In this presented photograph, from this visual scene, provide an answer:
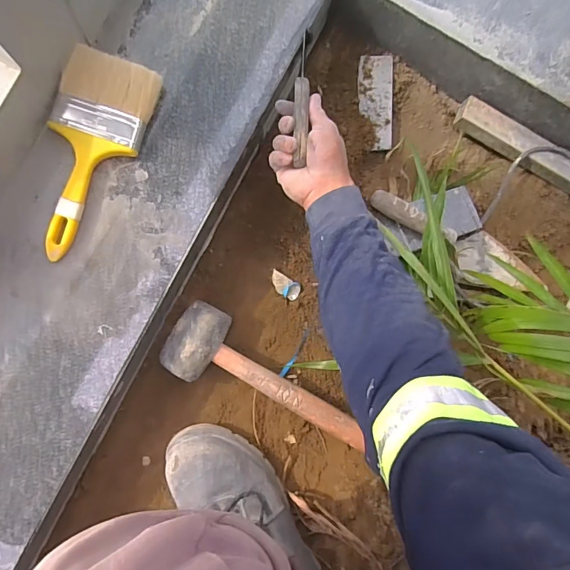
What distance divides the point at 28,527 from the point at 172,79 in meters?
0.53

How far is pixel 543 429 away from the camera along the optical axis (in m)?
0.58

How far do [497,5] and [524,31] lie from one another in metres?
0.05

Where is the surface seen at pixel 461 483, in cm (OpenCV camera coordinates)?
(9.2, 10.3, 22.0)

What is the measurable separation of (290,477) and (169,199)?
0.39 m

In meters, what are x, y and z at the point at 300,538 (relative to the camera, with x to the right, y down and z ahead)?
(0.020, 0.320, 0.537)

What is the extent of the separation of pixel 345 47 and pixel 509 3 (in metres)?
0.22

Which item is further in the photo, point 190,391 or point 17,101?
point 190,391

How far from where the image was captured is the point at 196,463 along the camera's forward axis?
50.7 centimetres

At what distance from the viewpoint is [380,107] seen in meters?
0.62

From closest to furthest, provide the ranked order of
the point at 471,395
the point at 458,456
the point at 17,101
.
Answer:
the point at 458,456
the point at 471,395
the point at 17,101

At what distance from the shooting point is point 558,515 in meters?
0.17

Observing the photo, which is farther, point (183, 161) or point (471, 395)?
point (183, 161)

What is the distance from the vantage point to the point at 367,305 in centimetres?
39.2

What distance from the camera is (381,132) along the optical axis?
2.058ft

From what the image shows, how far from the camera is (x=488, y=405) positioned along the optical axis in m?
0.31

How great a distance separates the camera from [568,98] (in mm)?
566

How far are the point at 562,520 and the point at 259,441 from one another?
1.467ft

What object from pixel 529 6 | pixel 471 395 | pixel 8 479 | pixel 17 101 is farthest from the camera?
pixel 529 6

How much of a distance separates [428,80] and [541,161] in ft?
0.67

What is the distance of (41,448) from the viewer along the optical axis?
1.531 feet

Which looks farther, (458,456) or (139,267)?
(139,267)

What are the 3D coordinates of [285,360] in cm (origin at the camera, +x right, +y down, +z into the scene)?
(0.0, 10.6, 59.3)
